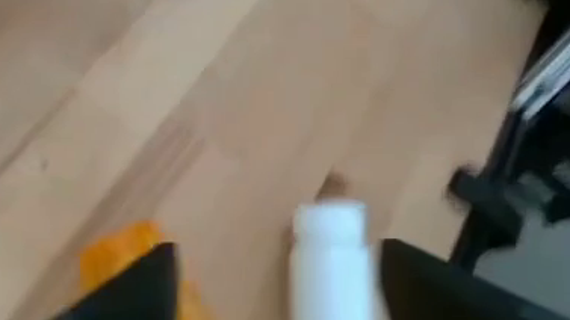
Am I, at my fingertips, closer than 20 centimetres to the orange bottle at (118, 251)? yes
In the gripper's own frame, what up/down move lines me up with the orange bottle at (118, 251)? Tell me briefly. Move 4.9 centimetres down.
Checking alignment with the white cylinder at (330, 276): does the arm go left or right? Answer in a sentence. Relative to my fingers, the white cylinder at (330, 276) is on my right.
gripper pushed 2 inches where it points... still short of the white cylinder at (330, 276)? yes
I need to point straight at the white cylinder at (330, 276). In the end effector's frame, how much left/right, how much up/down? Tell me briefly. Move 3.9 centimetres to the right and 7.7 centimetres down.
